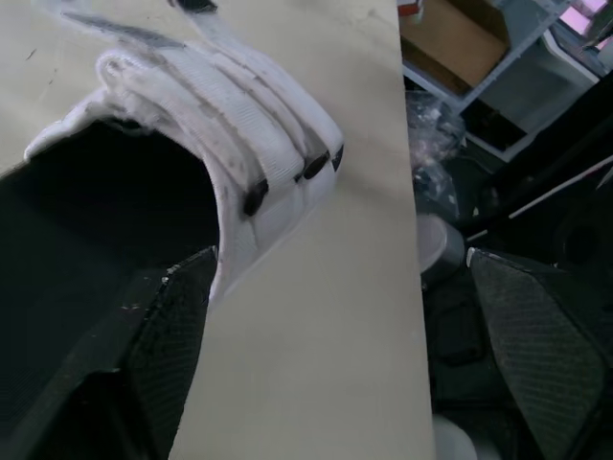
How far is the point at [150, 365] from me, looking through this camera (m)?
Depth: 0.062 meters.
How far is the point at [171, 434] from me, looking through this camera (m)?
Depth: 0.070 meters.
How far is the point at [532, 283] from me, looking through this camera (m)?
Depth: 0.076 meters.
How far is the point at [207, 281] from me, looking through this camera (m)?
Depth: 0.095 meters.
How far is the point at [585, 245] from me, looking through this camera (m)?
Depth: 0.279 meters.
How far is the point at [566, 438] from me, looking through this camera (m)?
Depth: 0.064 meters.
